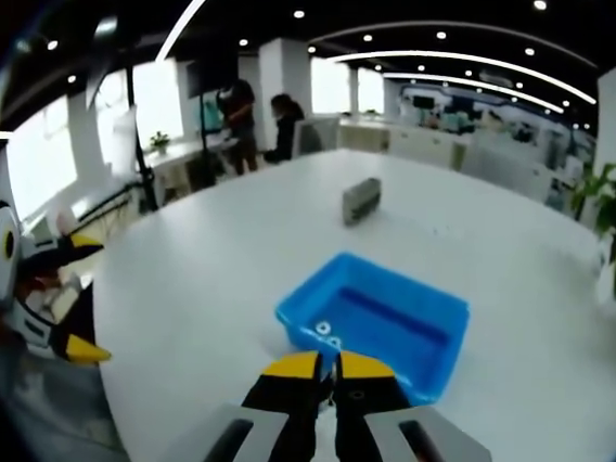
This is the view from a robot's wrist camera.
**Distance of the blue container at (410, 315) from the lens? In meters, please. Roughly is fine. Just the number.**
0.24

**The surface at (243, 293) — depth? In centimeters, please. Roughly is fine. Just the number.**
30

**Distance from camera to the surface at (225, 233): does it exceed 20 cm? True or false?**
true

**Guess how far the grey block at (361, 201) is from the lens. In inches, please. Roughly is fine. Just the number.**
17

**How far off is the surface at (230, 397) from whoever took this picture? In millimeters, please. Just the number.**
174

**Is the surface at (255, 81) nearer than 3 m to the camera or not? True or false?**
false

